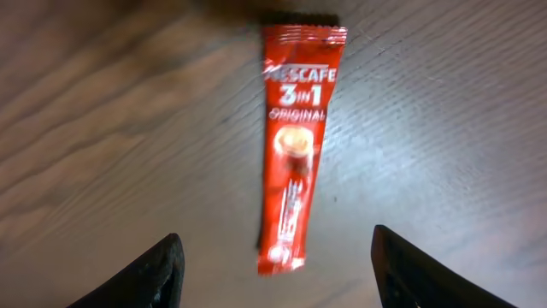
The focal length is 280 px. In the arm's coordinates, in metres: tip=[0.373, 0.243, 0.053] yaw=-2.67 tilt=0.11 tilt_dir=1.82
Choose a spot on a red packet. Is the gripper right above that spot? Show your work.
Red packet: at (304, 47)
Where the gripper would land: (273, 166)
Gap right in the image ≈ 0.013 m
Gap up in the image ≈ 0.058 m
Image right, in the arm's axes = (cos(yaw), sin(yaw)) = (cos(-2.67), sin(-2.67)) = (-0.891, -0.454)
Image up, in the arm's axes = (-sin(yaw), cos(yaw)) = (0.454, -0.891)
Move = gap right × image right + gap up × image up = 0.013 × (-0.891, -0.454) + 0.058 × (0.454, -0.891) = (0.015, -0.058) m
Goal = tip + move = (0.373, 0.243) + (0.015, -0.058) = (0.388, 0.185) m
Distance to move = √(0.015² + (-0.058)²) = 0.060 m
Lined up (within 0.02 m)? 0.060 ≥ 0.02, so no
